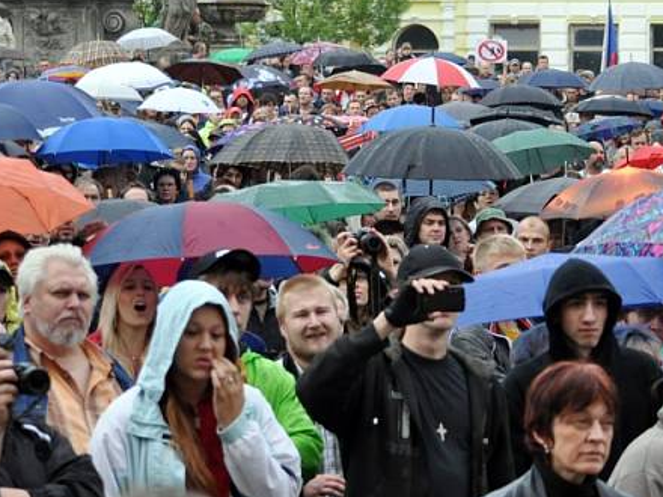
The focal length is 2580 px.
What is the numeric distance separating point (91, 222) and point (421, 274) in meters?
5.14

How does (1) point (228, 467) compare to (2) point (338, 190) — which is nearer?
(1) point (228, 467)

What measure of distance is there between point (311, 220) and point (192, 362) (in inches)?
289

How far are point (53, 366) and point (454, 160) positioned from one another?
341 inches

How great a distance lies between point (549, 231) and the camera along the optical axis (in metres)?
15.3

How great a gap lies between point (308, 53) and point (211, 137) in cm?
1386

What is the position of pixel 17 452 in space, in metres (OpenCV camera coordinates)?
(-0.89, 0.58, 7.37)

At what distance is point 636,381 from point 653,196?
2910mm

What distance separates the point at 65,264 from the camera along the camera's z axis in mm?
8347

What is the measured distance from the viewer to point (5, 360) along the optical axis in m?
7.15

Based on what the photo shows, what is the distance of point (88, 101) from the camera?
22649 mm

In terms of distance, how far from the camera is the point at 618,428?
923 cm

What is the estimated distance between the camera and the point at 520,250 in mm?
12202

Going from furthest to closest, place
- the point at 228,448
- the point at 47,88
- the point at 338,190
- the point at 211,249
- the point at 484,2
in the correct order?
1. the point at 484,2
2. the point at 47,88
3. the point at 338,190
4. the point at 211,249
5. the point at 228,448

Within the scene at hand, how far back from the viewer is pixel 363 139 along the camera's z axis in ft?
78.8

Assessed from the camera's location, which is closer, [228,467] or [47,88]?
[228,467]

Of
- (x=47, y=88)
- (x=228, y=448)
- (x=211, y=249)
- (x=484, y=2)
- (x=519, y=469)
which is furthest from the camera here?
(x=484, y=2)

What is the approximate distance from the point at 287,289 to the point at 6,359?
2.50 meters

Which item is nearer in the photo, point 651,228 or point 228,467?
point 228,467

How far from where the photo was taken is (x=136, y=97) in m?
27.5

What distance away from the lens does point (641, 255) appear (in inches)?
469

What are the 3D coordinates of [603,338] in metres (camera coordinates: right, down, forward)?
(0.97, 0.32, 9.14)

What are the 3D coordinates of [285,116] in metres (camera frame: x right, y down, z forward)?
(-0.51, -1.45, 28.42)
